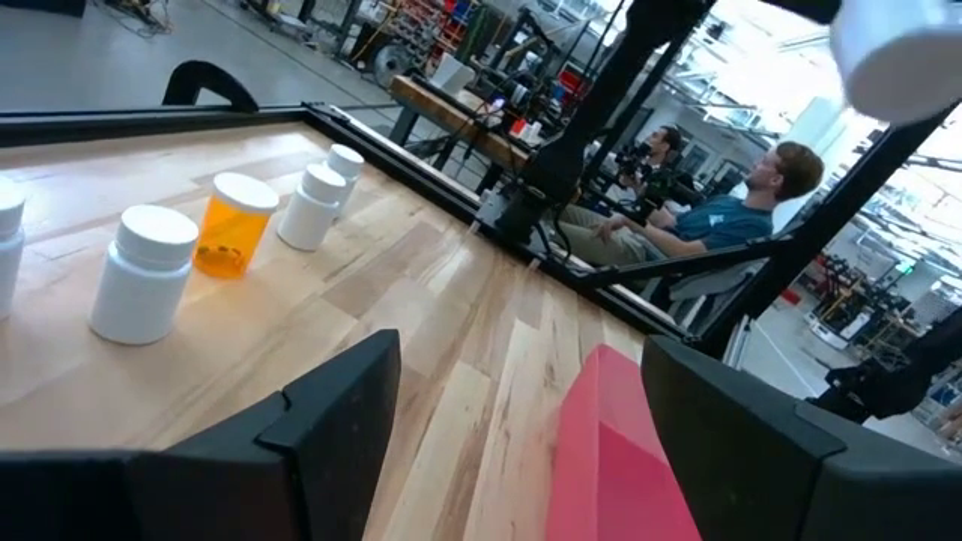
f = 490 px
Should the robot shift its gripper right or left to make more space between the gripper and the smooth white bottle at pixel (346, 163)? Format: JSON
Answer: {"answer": "right"}
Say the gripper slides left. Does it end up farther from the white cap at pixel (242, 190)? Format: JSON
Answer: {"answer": false}
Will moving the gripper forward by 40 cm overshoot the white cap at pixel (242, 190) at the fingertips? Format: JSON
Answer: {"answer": true}
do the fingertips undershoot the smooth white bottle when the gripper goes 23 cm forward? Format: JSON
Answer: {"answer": true}
